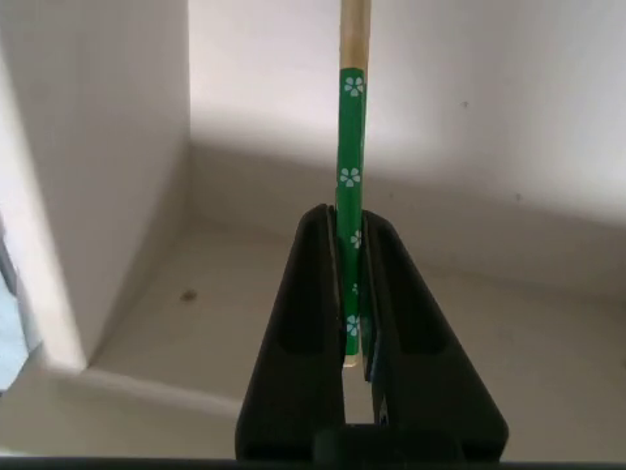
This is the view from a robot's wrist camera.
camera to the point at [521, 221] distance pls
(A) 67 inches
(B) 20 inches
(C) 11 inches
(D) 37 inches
(C) 11 inches
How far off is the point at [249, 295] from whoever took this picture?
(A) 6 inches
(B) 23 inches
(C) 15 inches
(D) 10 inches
(D) 10 inches
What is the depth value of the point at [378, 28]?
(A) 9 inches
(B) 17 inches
(A) 9 inches
